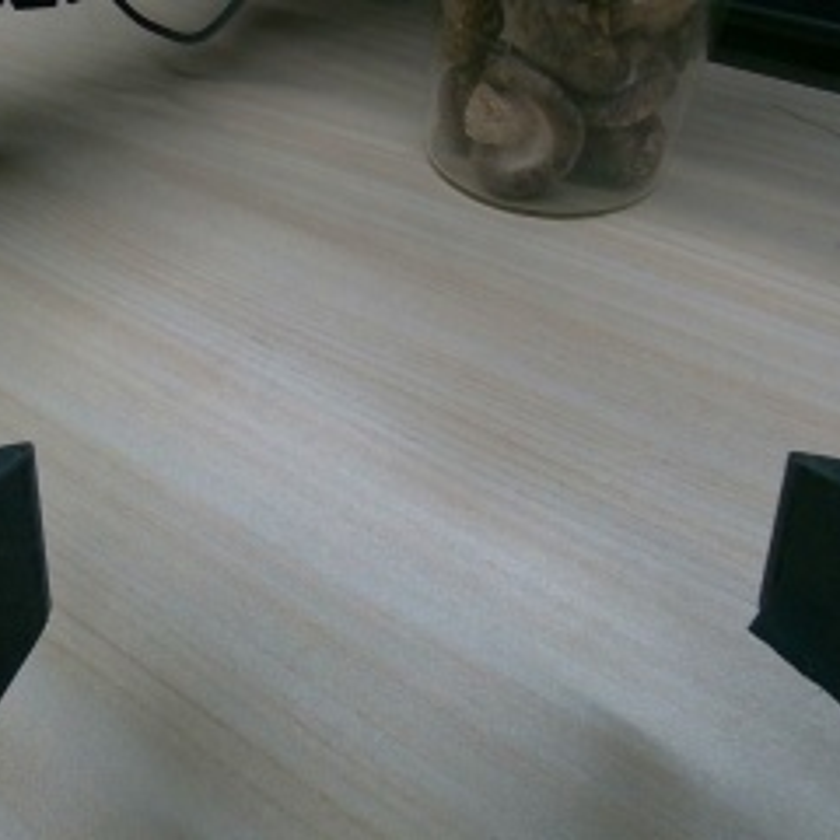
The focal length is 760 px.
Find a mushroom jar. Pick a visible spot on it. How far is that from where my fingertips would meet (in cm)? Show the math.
Where the fingertips would meet: pixel (391, 478), depth ≈ 11.2 cm
Mushroom jar: pixel (565, 75), depth ≈ 16.5 cm
Forward = object depth − fingertip depth = 16.5 − 11.2 = 5.3 cm
Right of the fingertips ≈ 4.2 cm
Down from the fingertips ≈ -8.4 cm
Total distance = √(forward² + right² + down²) = √(5.3² + 4.2² + (-8.4)²) = 10.8 cm
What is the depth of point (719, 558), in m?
0.128
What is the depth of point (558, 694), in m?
0.114
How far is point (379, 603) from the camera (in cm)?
12.3
